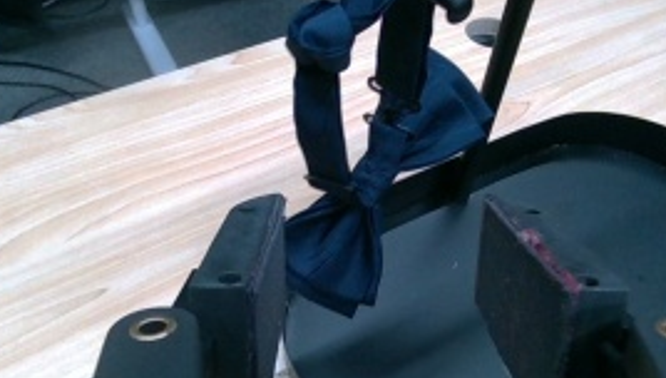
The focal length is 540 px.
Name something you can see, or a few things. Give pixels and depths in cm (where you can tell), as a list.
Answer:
- navy fabric bow tie (351, 192)
- black metal peg stand (515, 28): 24.8 cm

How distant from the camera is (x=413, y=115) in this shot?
22.0cm

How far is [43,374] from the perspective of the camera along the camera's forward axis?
0.267m

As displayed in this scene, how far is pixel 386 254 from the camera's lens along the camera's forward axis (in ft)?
1.038

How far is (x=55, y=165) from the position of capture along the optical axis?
364mm

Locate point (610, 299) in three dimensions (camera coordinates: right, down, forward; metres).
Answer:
(0.036, 0.015, 0.070)

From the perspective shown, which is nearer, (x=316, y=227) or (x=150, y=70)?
(x=316, y=227)

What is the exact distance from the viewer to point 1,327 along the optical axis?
0.283 m

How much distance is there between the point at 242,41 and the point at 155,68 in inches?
11.27

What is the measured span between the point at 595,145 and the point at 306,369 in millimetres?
255

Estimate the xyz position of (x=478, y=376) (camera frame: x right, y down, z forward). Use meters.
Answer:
(0.073, 0.094, 0.268)

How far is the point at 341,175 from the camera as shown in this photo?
0.200 metres

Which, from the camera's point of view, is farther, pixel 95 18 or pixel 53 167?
pixel 95 18

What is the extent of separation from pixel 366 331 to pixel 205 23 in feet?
5.081

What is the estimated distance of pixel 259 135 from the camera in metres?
0.389

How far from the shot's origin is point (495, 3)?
51.9 centimetres

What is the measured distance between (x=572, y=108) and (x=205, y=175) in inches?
10.99

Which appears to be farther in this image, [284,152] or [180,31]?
[180,31]
